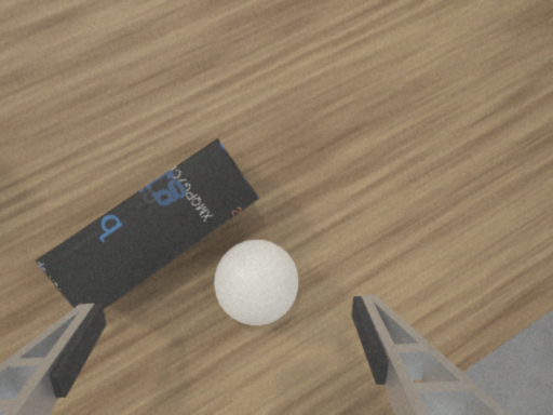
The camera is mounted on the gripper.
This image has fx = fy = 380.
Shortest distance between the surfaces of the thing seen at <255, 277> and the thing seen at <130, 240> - 1.3 cm
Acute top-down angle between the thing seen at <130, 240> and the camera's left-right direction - 35 deg
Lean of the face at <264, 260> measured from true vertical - 51 deg
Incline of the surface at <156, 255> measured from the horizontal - 0 deg
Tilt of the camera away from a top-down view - 11 deg
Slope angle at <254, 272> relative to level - 25 deg
